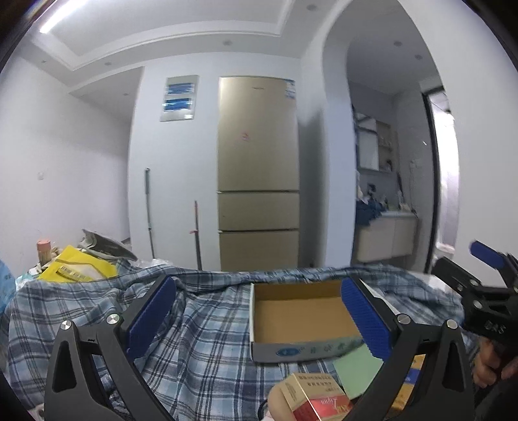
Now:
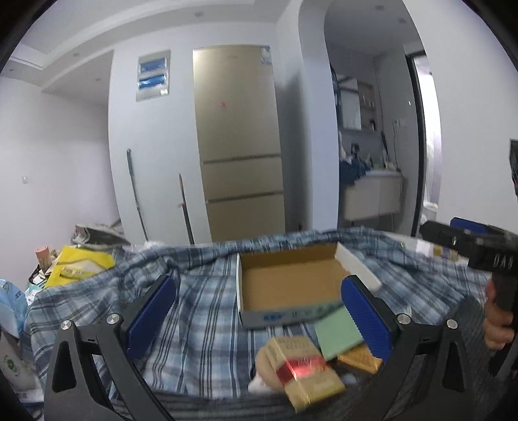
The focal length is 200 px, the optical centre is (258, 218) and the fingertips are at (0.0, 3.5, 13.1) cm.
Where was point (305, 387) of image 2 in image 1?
out of view
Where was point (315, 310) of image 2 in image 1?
[335, 346]
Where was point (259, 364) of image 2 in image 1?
[272, 402]
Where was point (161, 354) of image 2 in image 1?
[153, 378]
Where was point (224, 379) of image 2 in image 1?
[225, 415]
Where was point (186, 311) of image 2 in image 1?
[189, 336]
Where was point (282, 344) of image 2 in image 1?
[303, 380]
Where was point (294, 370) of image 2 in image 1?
[317, 410]
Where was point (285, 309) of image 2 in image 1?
[302, 344]
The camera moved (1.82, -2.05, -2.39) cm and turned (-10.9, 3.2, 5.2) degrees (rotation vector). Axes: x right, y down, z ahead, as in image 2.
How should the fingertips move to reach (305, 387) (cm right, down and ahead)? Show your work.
In image 1: out of view, so can't triangulate
Estimated depth: about 12.6 cm
Right of the camera: about 4.1 cm
Down from the camera: about 15.0 cm
Offset = (right, down, depth) - fingertips = (4.1, 15.0, 12.6) - (0.0, 3.5, 13.1) = (4.1, 11.5, -0.5) cm
If I closed now, would that point be between the fingertips? no
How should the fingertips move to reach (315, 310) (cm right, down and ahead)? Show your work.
In image 1: (335, 346)
Lens distortion: too large to triangulate
Estimated depth: about 26.9 cm
Right of the camera: about 8.5 cm
Down from the camera: about 13.8 cm
Offset = (right, down, depth) - fingertips = (8.5, 13.8, 26.9) - (0.0, 3.5, 13.1) = (8.5, 10.3, 13.8) cm
If I closed now, would that point be between the fingertips? no
